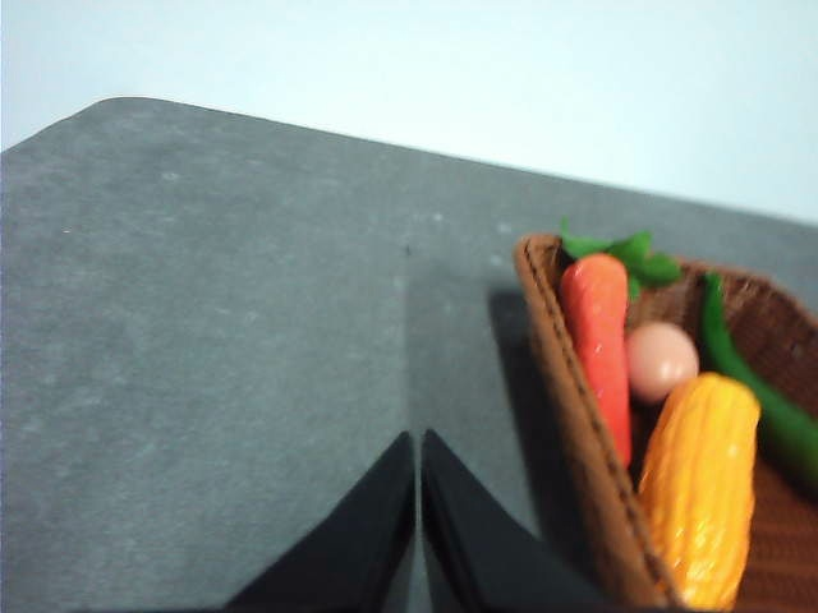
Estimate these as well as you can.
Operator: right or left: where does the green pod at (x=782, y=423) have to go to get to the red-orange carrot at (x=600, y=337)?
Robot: left
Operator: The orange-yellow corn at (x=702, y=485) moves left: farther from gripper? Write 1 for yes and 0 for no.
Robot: 0
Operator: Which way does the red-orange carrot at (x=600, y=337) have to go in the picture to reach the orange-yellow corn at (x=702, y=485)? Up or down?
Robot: down
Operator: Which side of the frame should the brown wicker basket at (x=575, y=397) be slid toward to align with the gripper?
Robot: left
